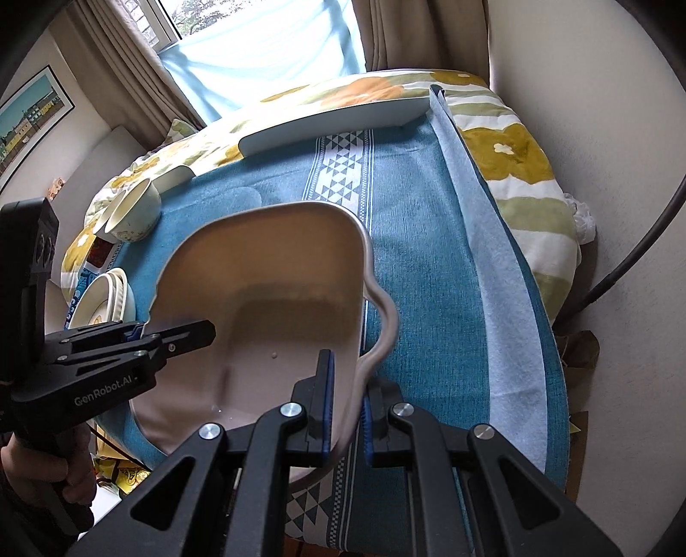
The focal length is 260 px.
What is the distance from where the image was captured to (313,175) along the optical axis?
9.93 inches

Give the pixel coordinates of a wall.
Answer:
(600, 129)

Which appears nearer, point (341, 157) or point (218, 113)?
point (341, 157)

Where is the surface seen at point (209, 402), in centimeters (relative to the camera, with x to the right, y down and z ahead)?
(-9.6, 7.7, 15.8)

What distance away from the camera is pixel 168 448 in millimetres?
106

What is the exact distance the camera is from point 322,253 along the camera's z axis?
154mm

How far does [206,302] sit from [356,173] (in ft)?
0.58

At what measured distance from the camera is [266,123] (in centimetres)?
78.4

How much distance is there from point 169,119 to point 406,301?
6.025 feet

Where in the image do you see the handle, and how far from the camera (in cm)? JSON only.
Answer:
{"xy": [390, 326], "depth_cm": 9.0}

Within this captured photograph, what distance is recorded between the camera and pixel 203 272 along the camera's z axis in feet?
0.56

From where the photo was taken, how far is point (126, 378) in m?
0.08

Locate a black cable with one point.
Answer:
(633, 252)

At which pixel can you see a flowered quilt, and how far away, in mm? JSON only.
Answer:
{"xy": [506, 145], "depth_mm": 430}

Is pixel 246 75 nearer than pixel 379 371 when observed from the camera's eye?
No

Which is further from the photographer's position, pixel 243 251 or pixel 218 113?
pixel 218 113

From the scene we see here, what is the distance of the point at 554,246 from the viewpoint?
0.31m

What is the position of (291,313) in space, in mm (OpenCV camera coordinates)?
(-35, 13, 171)

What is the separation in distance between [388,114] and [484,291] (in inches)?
9.06

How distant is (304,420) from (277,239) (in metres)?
0.11

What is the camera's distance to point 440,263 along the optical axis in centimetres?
16.6
